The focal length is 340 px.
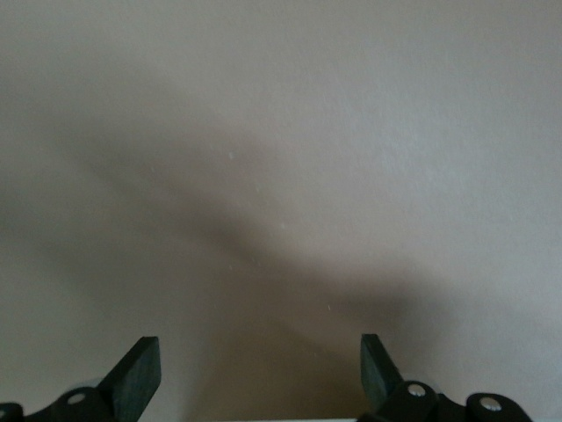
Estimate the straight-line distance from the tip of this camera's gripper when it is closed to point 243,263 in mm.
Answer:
109

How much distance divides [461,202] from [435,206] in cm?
2.0

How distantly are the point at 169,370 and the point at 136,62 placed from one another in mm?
246

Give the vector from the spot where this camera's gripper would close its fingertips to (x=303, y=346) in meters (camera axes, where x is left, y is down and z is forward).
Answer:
(-0.027, 0.049, 0.122)

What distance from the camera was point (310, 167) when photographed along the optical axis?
0.251 m

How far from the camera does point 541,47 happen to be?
0.232 m

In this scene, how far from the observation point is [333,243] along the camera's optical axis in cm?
26.5

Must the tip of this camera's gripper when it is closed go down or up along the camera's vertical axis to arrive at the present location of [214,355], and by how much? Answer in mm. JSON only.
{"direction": "down", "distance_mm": 57}

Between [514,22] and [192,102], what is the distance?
22.6cm

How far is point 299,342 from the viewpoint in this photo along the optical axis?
0.936 feet

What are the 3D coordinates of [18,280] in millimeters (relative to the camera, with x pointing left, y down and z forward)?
(213, 52, 271)

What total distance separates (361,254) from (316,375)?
11.6 cm

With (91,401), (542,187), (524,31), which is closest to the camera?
(91,401)

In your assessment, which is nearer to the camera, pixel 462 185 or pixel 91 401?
pixel 91 401

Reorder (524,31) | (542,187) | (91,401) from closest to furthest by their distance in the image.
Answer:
(91,401) < (524,31) < (542,187)

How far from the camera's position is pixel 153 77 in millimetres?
235

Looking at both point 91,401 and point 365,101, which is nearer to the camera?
point 91,401

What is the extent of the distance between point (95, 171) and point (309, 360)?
0.228 metres

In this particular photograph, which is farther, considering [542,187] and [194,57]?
[542,187]

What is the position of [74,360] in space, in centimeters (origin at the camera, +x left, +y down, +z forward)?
(17.9, 12.4, 28.9)

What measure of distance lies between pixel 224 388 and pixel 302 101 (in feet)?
0.809

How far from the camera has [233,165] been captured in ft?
0.822

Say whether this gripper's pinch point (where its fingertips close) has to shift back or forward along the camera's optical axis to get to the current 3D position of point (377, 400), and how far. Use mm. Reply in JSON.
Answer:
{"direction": "back", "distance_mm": 42}

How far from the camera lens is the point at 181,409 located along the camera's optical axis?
30.1 cm

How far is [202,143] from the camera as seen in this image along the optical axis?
0.246 meters

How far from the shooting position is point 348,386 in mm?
296

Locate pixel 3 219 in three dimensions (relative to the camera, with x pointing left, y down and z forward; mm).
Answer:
(215, 3, 259)
